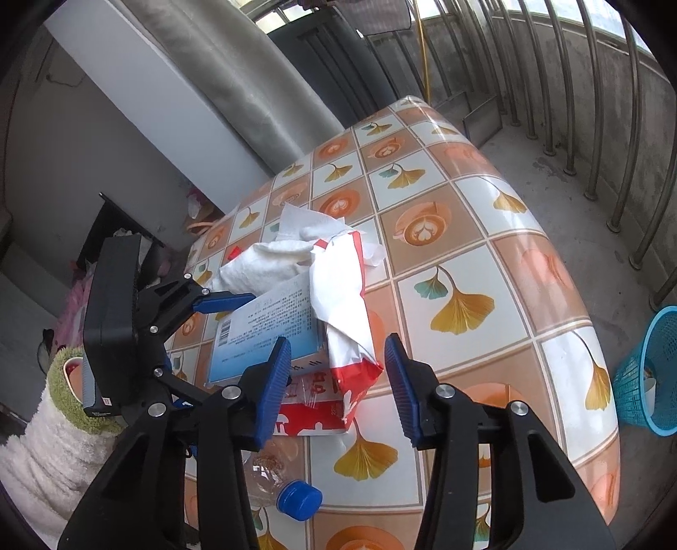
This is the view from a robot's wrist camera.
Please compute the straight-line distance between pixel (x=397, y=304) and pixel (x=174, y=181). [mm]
1941 millimetres.
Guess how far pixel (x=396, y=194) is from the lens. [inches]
11.9 inches.
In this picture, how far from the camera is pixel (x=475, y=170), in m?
0.262 metres.
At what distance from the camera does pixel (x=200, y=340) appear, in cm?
34.8 centimetres.
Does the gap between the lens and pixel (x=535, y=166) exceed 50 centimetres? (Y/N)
Y.
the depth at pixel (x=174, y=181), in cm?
153.0 centimetres.
